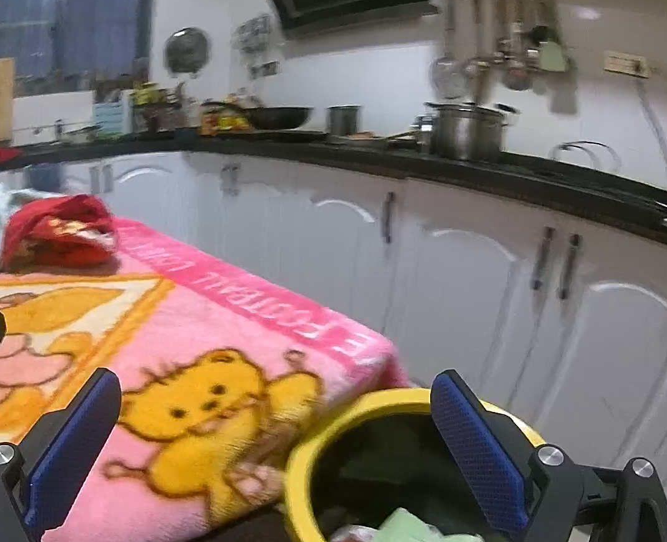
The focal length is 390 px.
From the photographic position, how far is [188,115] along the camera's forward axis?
204.2 centimetres

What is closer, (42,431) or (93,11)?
(42,431)

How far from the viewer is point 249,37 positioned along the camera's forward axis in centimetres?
198.9

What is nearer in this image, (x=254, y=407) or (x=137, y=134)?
(x=254, y=407)

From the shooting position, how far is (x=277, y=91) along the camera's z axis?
193.9cm

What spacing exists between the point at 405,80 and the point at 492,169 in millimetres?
854

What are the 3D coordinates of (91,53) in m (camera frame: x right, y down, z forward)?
(-1.366, -1.299, 1.648)

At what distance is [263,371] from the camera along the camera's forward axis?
357 mm

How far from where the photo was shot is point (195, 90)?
82.19 inches

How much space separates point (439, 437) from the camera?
1.340 feet

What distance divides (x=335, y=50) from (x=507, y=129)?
0.912 meters

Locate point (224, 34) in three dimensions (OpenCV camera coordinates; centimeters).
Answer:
(-65.5, -154.7, 208.4)

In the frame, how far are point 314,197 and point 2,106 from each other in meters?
1.738

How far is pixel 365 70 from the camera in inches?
59.53

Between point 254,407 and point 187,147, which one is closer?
point 254,407

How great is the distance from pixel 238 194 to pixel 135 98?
43.04 inches

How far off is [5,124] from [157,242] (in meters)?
1.630

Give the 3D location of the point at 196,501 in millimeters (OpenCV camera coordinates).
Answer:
(-88, 160, 217)

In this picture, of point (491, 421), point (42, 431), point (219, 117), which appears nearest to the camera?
point (42, 431)

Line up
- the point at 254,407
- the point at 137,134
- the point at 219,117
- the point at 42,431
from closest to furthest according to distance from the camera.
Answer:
the point at 42,431 → the point at 254,407 → the point at 137,134 → the point at 219,117

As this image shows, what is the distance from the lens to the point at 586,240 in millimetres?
605

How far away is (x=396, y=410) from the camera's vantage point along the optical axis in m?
0.407

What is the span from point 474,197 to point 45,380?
31.18 inches
